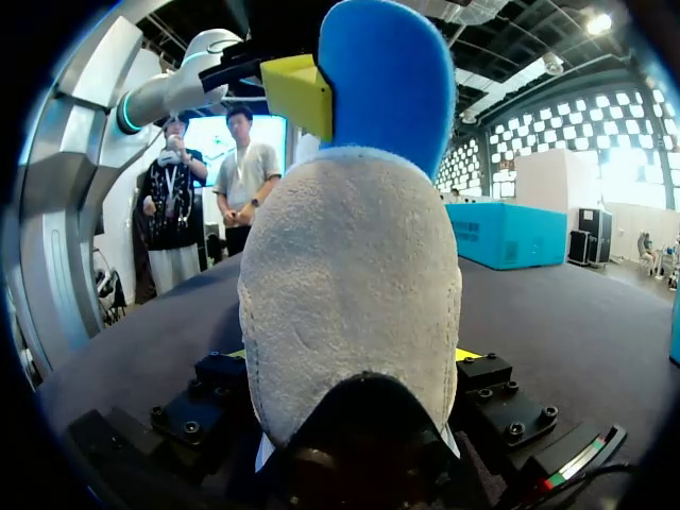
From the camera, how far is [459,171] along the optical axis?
6218 millimetres

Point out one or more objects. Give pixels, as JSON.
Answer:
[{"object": "blue insole", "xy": [388, 74]}]

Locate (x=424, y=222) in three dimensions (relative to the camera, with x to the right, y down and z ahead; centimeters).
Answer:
(2.0, -1.1, 6.1)

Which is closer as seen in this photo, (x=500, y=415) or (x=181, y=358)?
(x=500, y=415)

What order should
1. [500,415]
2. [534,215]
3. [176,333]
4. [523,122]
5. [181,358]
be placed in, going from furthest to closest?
[523,122]
[534,215]
[176,333]
[181,358]
[500,415]

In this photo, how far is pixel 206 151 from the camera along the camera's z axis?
144.2cm

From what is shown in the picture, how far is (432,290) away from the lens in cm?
6.1

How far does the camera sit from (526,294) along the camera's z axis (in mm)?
265

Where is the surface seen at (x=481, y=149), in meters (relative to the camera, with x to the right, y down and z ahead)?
(3.922, -3.458, 5.476)

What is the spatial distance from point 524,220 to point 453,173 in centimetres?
721.8

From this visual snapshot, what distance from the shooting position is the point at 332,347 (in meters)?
0.056

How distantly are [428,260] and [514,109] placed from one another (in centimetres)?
717.3

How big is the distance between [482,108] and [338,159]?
6.966 m

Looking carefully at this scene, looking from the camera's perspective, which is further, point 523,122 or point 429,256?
point 523,122

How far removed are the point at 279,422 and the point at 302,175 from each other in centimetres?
7.6

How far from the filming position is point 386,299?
0.058 meters

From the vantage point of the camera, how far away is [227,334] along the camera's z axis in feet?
0.624

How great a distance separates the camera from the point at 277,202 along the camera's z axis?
0.202 feet
